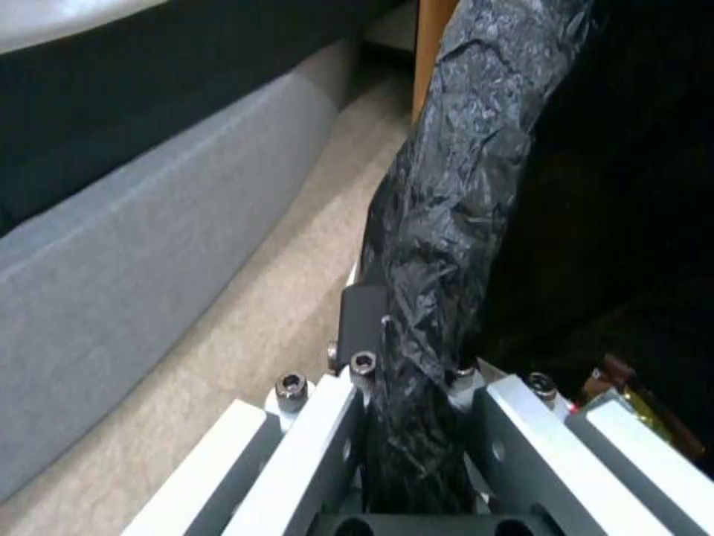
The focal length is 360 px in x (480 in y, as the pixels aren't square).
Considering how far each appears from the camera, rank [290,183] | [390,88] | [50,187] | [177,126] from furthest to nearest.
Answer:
1. [390,88]
2. [290,183]
3. [177,126]
4. [50,187]

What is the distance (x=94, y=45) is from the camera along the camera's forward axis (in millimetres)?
320

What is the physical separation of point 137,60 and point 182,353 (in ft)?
0.879

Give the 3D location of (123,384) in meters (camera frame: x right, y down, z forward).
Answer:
(-0.280, 0.100, 0.430)

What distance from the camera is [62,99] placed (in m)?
0.321

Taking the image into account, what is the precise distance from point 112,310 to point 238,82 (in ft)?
0.883

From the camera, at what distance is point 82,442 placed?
0.406 m

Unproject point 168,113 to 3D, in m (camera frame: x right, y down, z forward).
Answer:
(-0.222, -0.138, 0.422)

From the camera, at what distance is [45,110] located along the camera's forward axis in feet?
1.031

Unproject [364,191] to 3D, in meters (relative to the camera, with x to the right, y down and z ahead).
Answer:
(0.011, -0.117, 0.716)

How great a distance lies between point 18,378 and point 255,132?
34.9 centimetres

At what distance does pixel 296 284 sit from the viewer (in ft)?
1.834

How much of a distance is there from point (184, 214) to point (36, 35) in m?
0.196

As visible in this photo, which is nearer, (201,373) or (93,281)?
(93,281)

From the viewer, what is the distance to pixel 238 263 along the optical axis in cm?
56.9

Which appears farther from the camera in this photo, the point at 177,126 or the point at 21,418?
the point at 177,126

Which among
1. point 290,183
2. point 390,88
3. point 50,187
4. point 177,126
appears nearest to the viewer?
point 50,187

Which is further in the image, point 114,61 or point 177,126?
point 177,126

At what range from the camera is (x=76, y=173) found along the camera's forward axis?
35.6 cm

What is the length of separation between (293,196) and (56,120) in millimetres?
392

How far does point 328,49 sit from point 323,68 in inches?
1.60

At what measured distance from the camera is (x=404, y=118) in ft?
3.002

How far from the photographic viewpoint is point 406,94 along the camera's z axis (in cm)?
100.8
